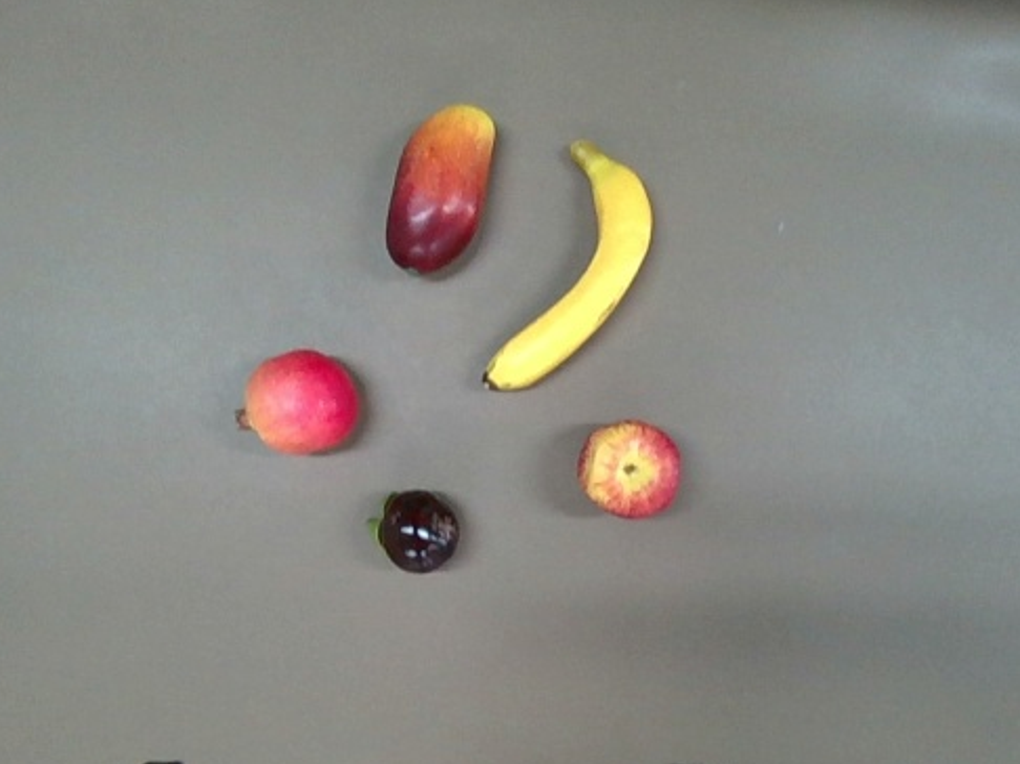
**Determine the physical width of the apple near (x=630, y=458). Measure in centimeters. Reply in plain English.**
Measured across, the apple near (x=630, y=458) comes to 7.0cm.

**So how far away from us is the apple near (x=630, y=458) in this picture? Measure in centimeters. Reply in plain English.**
In camera coordinates, the apple near (x=630, y=458) has a depth of 56.3cm.

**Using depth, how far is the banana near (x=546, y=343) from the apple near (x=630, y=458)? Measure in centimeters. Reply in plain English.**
Between the banana near (x=546, y=343) and the apple near (x=630, y=458), the distance is 10.3cm.

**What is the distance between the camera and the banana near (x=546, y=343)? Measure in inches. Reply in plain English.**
The banana near (x=546, y=343) appears at a camera distance of 23.0in.

